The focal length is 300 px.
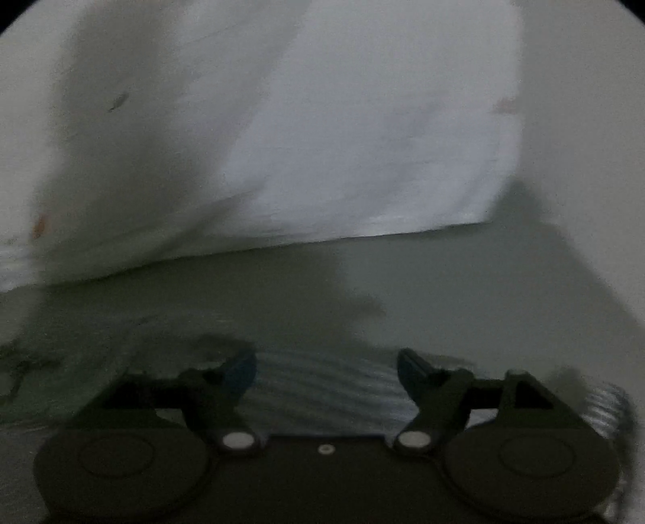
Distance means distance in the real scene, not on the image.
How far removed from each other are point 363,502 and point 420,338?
0.899 ft

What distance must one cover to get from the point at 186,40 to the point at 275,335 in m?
0.335

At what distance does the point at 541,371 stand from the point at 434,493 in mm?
285

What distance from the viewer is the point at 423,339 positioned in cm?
29.7

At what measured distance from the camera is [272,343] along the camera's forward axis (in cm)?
30.6

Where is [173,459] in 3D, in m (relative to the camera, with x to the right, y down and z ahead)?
(-0.030, 0.035, 0.045)

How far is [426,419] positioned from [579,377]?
0.296 metres

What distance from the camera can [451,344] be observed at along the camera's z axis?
289 mm

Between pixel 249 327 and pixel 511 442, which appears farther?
pixel 249 327

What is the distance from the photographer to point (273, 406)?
0.811 ft

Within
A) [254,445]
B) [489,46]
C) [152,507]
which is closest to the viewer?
[152,507]

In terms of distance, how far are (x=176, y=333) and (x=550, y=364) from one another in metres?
0.419

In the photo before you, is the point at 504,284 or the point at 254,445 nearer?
the point at 254,445

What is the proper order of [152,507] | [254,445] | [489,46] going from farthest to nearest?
[489,46] → [254,445] → [152,507]

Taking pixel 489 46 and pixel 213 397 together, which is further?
pixel 489 46

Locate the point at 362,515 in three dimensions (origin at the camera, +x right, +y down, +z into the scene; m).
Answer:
(0.005, 0.038, 0.037)

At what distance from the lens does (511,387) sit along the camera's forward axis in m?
0.074

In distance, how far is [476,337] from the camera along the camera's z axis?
291 mm

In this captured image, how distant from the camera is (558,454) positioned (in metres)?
0.041

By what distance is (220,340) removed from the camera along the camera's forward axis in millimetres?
310

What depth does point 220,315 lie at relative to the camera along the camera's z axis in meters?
0.340

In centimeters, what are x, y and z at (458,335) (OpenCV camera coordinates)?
(13.7, 5.8, 29.6)

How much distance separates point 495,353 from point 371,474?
0.915 feet
